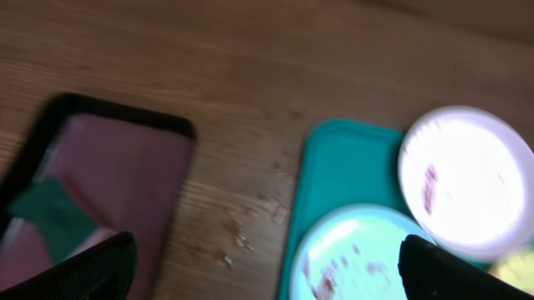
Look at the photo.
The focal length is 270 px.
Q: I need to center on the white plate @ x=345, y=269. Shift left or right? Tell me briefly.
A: The white plate @ x=345, y=269 is positioned to the gripper's right.
